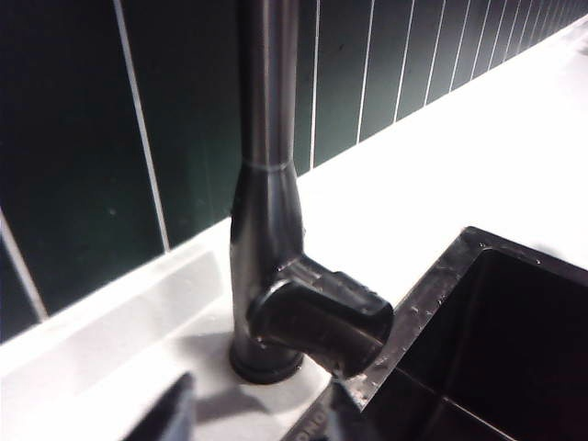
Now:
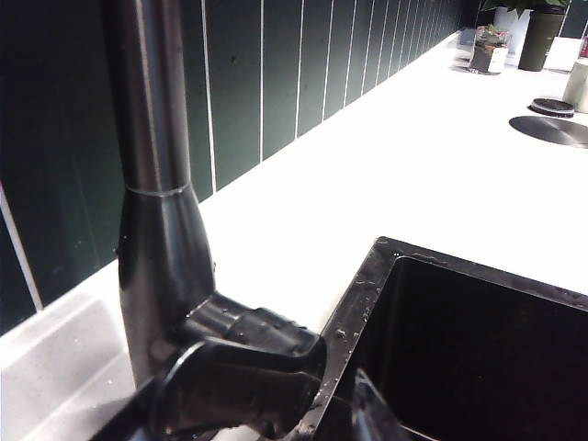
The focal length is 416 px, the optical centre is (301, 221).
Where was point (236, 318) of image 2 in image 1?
[318, 277]
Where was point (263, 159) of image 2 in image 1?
[359, 141]
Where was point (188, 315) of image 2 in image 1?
[280, 269]
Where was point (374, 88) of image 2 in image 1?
[485, 73]
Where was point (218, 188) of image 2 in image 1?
[315, 165]
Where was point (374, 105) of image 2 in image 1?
[484, 91]
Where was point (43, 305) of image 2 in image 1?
[170, 249]
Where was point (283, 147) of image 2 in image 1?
[381, 130]
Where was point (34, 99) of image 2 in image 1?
[178, 84]
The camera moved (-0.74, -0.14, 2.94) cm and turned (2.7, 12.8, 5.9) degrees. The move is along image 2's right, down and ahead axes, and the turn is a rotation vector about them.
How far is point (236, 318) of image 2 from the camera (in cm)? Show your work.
Same point in image 1: (318, 277)
Lens distortion: small
Corrected for the turn = (318, 277) rotated by (-2.7, -12.8, -5.9) degrees = (231, 301)
Parallax in y = 301 - 318 = -17 px
Pixels from centre = 301 - 221 = 80 px
Depth = (focal length * move down - pixels from centre * move ahead) / parallax = (416 * (-0.14) - 80 * 2.94) / (-17) = (-58.24 - 235.2) / (-17) = -293.44 / (-17) = 17.3 cm
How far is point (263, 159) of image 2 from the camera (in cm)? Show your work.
Same point in image 1: (359, 141)
Lens distortion: small
Corrected for the turn = (359, 141) rotated by (-2.7, -12.8, -5.9) degrees = (258, 161)
Parallax in x = 258 - 263 = -5 px, too small to triangulate
Depth by eye: about 40.9 cm
